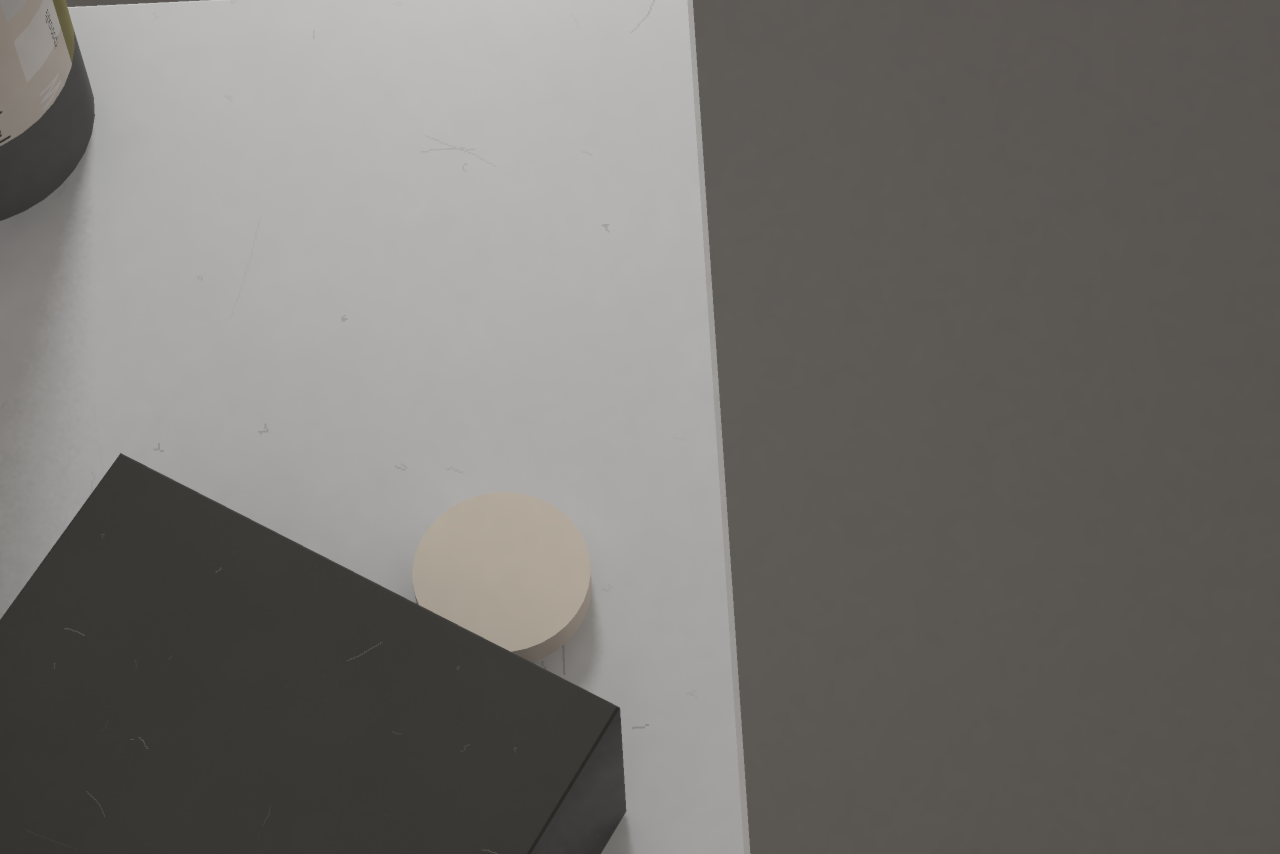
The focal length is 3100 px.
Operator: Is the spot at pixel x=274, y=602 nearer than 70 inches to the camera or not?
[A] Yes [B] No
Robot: A
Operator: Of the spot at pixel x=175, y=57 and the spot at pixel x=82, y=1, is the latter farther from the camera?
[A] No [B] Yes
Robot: B
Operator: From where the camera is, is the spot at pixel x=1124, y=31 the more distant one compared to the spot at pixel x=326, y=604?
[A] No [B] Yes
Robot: B
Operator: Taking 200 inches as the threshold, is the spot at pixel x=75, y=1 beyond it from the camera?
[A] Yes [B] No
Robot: B
